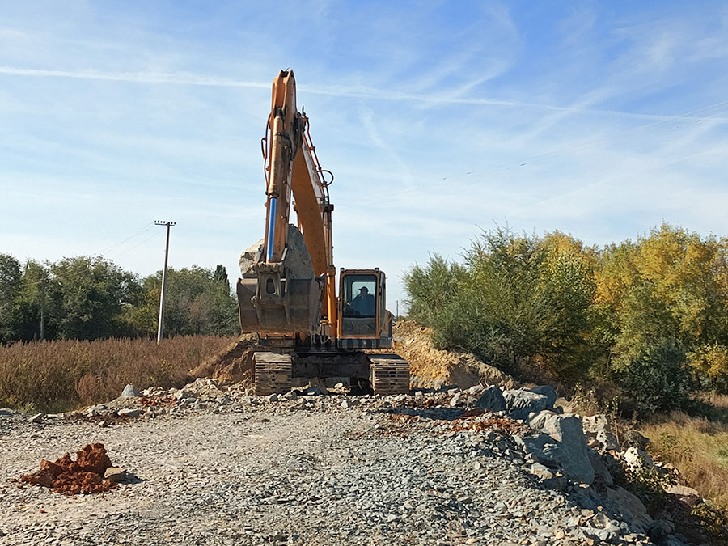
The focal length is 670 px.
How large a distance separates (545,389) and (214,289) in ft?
144

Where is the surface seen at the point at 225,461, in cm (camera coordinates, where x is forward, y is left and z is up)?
(793, 165, -224)

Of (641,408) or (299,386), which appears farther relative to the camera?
(641,408)

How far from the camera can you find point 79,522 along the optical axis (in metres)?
5.61

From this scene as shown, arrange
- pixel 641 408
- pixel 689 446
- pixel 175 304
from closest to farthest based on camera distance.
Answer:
1. pixel 689 446
2. pixel 641 408
3. pixel 175 304

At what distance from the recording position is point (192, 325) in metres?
49.5

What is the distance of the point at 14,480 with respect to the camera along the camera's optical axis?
7062 millimetres

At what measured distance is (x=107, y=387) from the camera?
51.0 feet

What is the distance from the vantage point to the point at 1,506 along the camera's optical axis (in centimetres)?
614

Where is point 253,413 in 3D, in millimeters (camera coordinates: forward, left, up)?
(11680, 1934, -2465)

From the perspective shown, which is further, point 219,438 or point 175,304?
point 175,304

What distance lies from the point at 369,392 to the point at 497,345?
358 inches

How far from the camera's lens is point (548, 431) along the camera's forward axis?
32.4 ft

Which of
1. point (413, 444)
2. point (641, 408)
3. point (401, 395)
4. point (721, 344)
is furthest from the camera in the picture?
point (721, 344)

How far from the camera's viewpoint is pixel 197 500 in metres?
6.24

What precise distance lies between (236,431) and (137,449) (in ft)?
5.40

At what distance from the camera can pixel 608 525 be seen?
20.2 feet

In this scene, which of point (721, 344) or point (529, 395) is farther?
point (721, 344)

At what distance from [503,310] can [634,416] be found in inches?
219

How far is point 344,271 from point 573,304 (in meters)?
12.2

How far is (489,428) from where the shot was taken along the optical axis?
945 cm

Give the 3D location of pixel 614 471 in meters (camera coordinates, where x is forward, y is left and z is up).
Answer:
(11.51, -4.32, -3.42)

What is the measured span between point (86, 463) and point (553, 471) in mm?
5486
